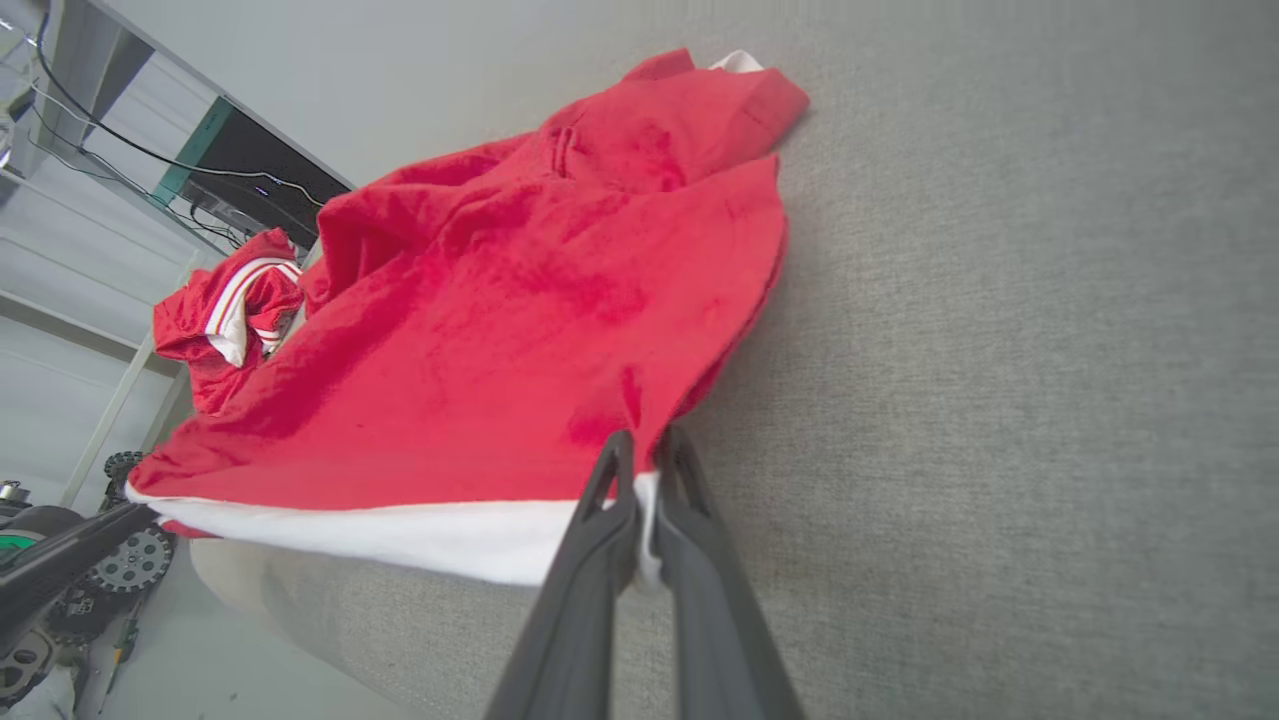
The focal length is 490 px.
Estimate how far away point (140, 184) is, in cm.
135.4
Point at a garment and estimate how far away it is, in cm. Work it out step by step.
Location: (220, 321)
Edge pixels: (186, 361), (295, 264)
Span in the image = √((295 - 186)² + (361 - 264)²) = 146 px
Actual span ≈ 14.5 cm
Distance from the camera = focal length · actual span / span in the image = 490 · 14.5 / 146 = 48.7 cm
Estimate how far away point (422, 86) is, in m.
0.767
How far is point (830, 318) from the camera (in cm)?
15.4
